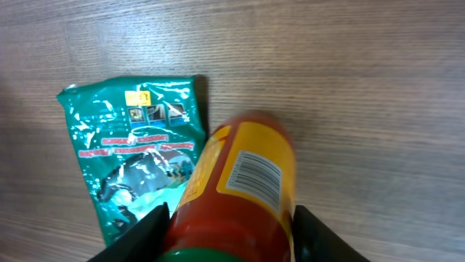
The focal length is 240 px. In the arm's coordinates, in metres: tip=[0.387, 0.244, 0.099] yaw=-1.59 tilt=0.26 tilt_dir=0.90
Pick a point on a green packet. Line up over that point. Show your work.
Green packet: pixel (138, 133)
Going straight down, the gripper lands at: (258, 137)
Error right in the image: about -0.103 m
Error up in the image: about 0.001 m
Image right, in the arm's axes = (cos(yaw), sin(yaw)) = (cos(-1.59), sin(-1.59)) = (-0.019, -1.000)
Image up, in the arm's axes = (-sin(yaw), cos(yaw)) = (1.000, -0.019)
Move = error right * image right + error up * image up = -0.103 * (-0.019, -1.000) + 0.001 * (1.000, -0.019) = (0.003, 0.103) m
Target = tip + move = (0.387, 0.244) + (0.003, 0.103) = (0.390, 0.347) m
Length of the move = sqrt(0.003^2 + 0.103^2) = 0.103 m
Lined up before the move (within 0.02 m)? 0.103 >= 0.02, so no
